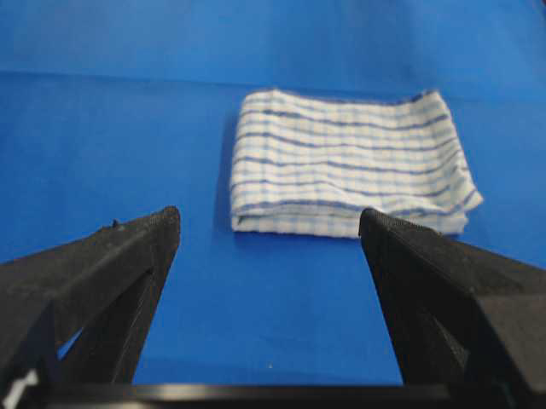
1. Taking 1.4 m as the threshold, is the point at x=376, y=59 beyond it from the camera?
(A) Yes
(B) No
B
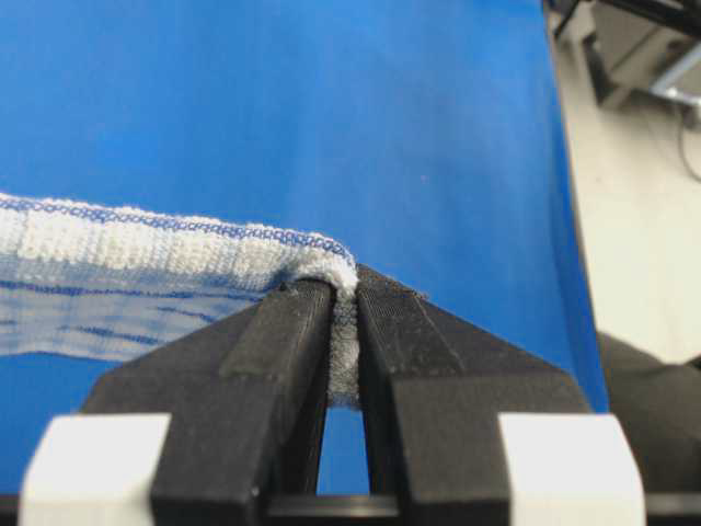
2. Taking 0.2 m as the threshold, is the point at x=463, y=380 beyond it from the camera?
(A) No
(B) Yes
A
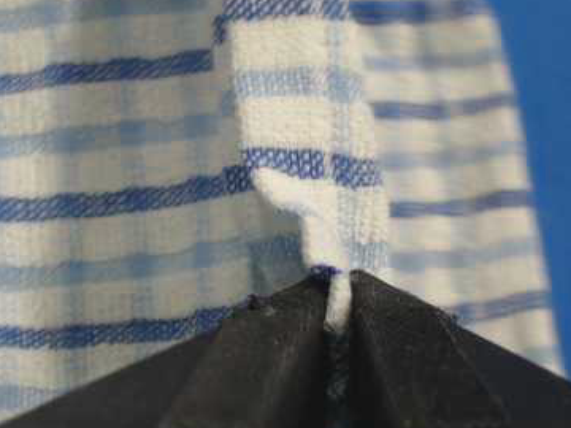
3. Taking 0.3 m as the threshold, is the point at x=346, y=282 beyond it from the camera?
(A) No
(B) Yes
A
